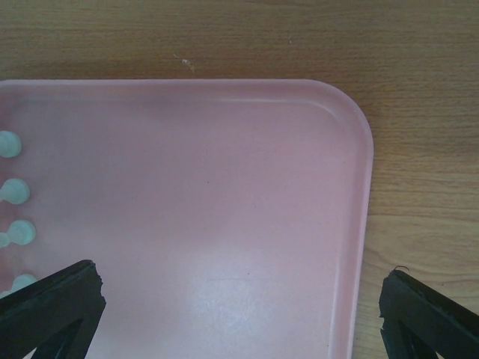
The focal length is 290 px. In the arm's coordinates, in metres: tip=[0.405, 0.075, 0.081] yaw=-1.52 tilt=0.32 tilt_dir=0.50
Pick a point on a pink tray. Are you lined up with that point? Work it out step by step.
Pink tray: pixel (213, 196)
Spot straight below the gripper: (261, 221)
Offset right in the picture: about -0.026 m
Offset up in the picture: about 0.013 m
Picture right, in the arm's axes = (cos(yaw), sin(yaw)) = (cos(-1.52), sin(-1.52)) = (0.051, -0.999)
Picture up, in the arm's axes = (-sin(yaw), cos(yaw)) = (0.999, 0.051)
Move = offset right * picture right + offset up * picture up = -0.026 * (0.051, -0.999) + 0.013 * (0.999, 0.051) = (0.012, 0.027) m
Goal = tip + move = (0.405, 0.075) + (0.012, 0.027) = (0.417, 0.102) m
Length of the move = sqrt(0.012^2 + 0.027^2) = 0.030 m
Lined up (within 0.02 m)? 0.030 >= 0.02, so no
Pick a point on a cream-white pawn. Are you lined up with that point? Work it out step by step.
Cream-white pawn: pixel (20, 233)
Spot straight below the gripper: (261, 221)
Offset right in the picture: about -0.145 m
Offset up in the picture: about -0.013 m
Picture right, in the arm's axes = (cos(yaw), sin(yaw)) = (cos(-1.52), sin(-1.52)) = (0.051, -0.999)
Picture up, in the arm's axes = (-sin(yaw), cos(yaw)) = (0.999, 0.051)
Move = offset right * picture right + offset up * picture up = -0.145 * (0.051, -0.999) + (-0.013) * (0.999, 0.051) = (-0.020, 0.144) m
Goal = tip + move = (0.405, 0.075) + (-0.020, 0.144) = (0.385, 0.219) m
Length of the move = sqrt((-0.020)^2 + 0.144^2) = 0.145 m
Lined up (within 0.02 m)? 0.145 >= 0.02, so no
